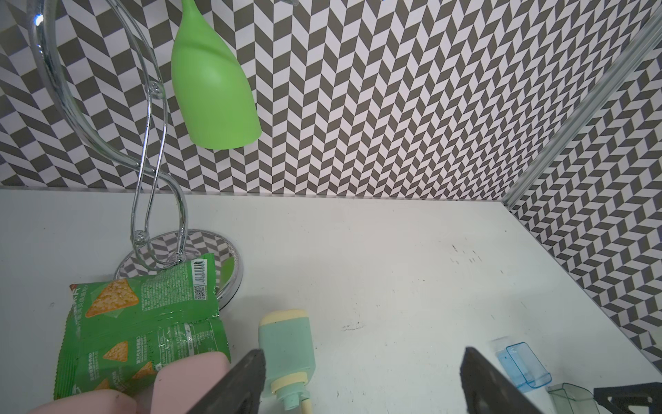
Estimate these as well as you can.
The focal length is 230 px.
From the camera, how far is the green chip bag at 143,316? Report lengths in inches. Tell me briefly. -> The estimated depth of the green chip bag at 143,316 from the camera is 9.5 inches.
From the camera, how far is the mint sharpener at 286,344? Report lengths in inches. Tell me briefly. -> The estimated depth of the mint sharpener at 286,344 from the camera is 9.3 inches.
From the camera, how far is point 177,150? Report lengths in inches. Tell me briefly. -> The estimated depth of point 177,150 from the camera is 15.8 inches.
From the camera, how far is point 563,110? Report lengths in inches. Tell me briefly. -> The estimated depth of point 563,110 from the camera is 22.4 inches.
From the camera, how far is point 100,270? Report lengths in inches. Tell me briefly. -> The estimated depth of point 100,270 from the camera is 12.7 inches.
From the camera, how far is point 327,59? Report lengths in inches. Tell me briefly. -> The estimated depth of point 327,59 from the camera is 14.3 inches.
